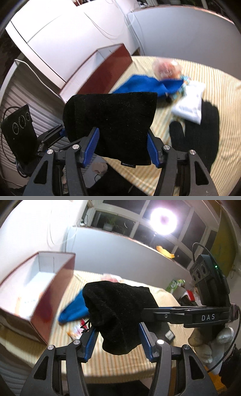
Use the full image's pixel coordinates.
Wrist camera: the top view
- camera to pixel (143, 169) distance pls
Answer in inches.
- Depth: 6.3 in.
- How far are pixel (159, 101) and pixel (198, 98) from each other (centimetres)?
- 10.3 cm
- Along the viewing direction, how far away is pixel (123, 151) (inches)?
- About 4.3 in.
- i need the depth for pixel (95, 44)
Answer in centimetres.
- Around 41.3 cm.
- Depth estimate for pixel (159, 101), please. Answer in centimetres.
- Around 22.5 cm.
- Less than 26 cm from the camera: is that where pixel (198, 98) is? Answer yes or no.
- yes
